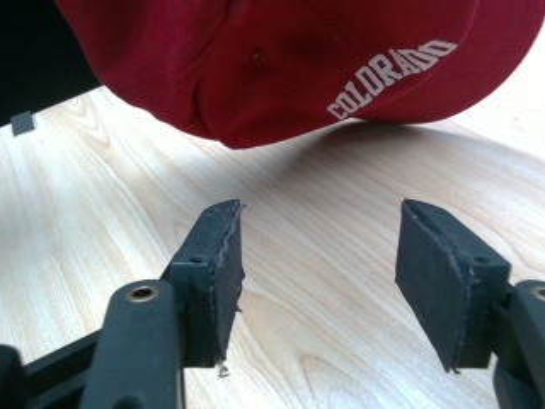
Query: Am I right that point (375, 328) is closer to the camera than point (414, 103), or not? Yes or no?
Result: yes
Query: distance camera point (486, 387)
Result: 15.1 cm
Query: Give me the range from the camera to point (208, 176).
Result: 29.0 cm
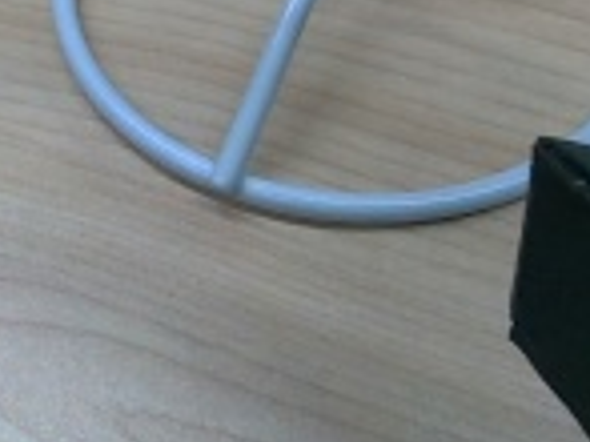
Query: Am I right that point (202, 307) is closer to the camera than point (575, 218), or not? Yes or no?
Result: no
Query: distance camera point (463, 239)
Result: 16.7 cm
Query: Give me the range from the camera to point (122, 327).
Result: 15.6 cm
